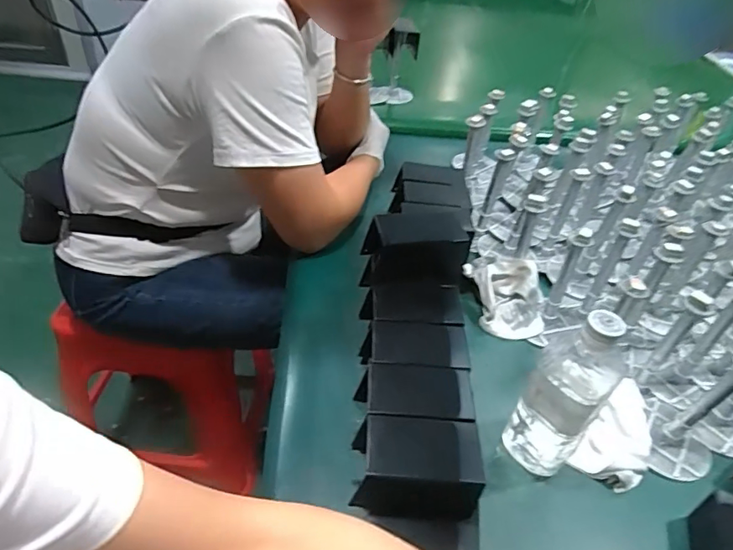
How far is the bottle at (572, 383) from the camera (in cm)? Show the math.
Opposite edges: (617, 314), (517, 461)
True span ~ 16.7 cm
Span in the image = sqrt((617 - 517)**2 + (461 - 314)**2) = 178 px
Focal length ~ 510 px
Distance from the camera = focal length * true span / span in the image = 510 * 16.7 / 178 = 47.8 cm
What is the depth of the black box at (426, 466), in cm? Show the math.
Opposite edges: (356, 489), (483, 488)
True span ~ 10.5 cm
Span in the image = sqrt((483 - 356)**2 + (489 - 488)**2) = 127 px
Distance from the camera = focal length * true span / span in the image = 510 * 10.5 / 127 = 42.2 cm
